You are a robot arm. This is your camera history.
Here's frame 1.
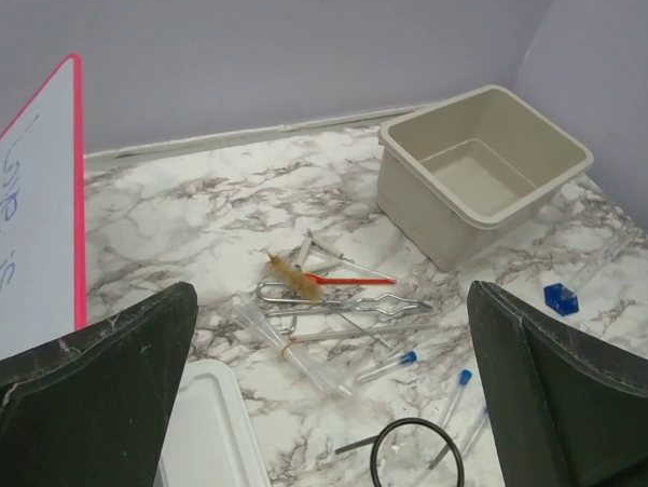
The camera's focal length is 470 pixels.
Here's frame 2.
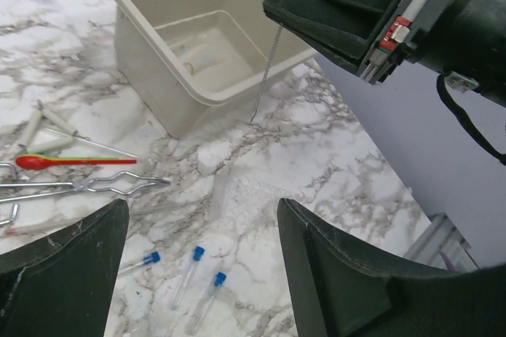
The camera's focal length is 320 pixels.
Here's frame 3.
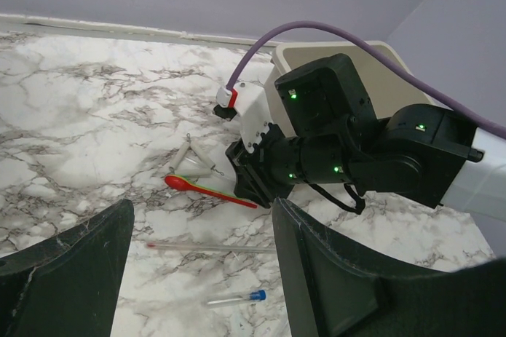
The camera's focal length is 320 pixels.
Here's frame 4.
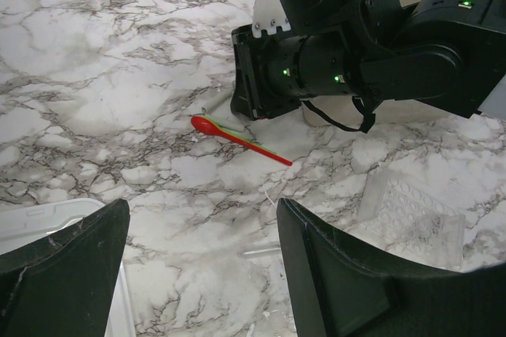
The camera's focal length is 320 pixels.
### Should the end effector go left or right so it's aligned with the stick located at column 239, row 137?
Right

